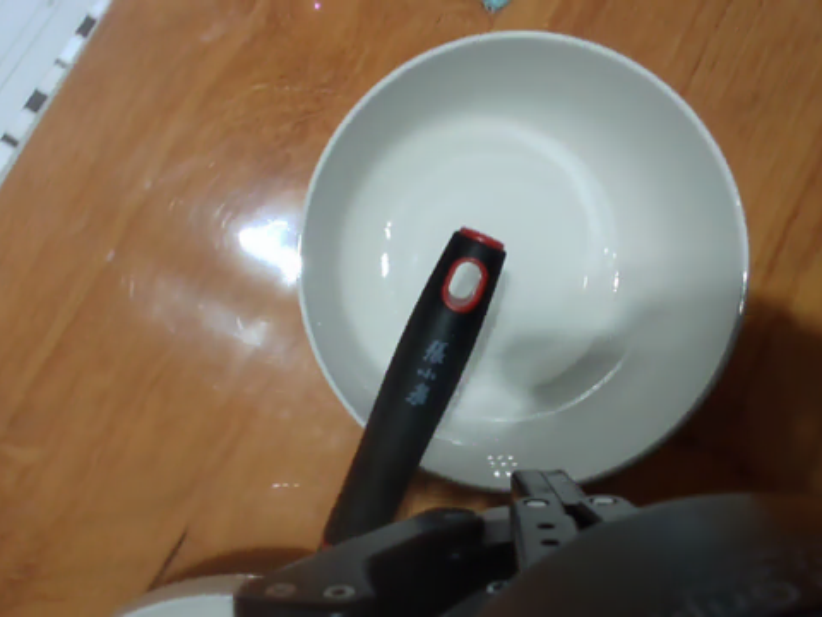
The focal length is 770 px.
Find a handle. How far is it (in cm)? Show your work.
Position in the image: (437, 341)
Endpoints: (382, 380), (445, 406)
Size in pixels = √((445 − 382)² + (406 − 380)²) = 68 px
Actual size ≈ 2.5 cm
Depth = focal length × actual size ÷ size in pixels = 770 × 2.5 ÷ 68 = 28.3 cm
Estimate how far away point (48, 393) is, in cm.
38.6
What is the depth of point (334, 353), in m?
0.324
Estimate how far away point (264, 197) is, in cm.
38.8
